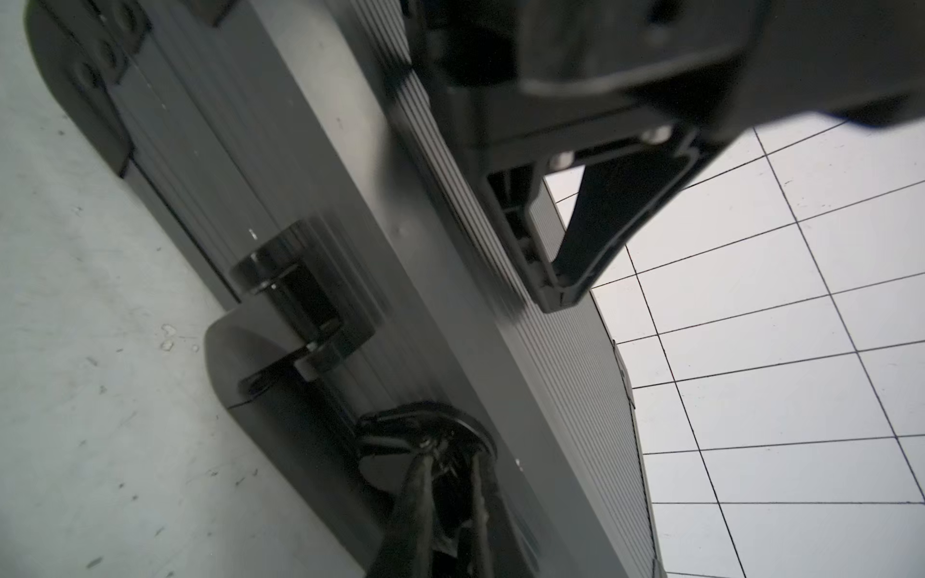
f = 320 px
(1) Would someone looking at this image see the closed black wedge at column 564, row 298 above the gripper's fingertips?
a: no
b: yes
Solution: b
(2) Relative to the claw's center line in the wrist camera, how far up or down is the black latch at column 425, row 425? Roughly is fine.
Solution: 1 centimeter up
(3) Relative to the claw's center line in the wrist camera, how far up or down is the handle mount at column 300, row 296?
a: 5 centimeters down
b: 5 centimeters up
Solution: b
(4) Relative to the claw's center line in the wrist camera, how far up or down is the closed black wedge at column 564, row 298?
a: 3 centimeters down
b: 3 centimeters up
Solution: b
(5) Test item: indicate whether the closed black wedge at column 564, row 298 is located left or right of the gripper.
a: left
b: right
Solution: b
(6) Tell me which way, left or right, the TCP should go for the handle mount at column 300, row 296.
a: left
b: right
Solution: a
